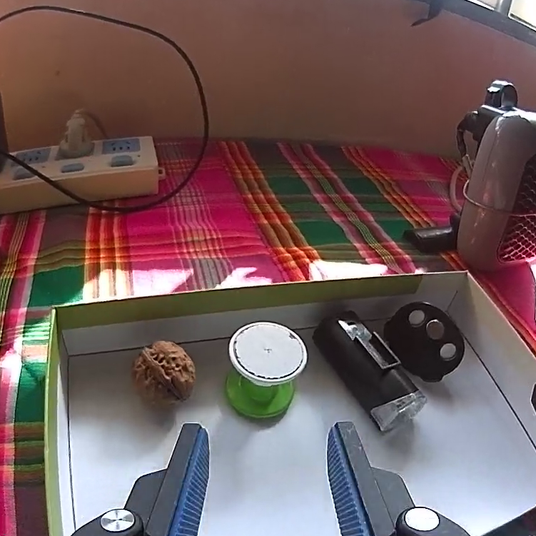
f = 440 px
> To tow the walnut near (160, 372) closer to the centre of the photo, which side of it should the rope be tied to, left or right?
Right.
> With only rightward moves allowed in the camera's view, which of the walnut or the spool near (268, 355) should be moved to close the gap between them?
The walnut.
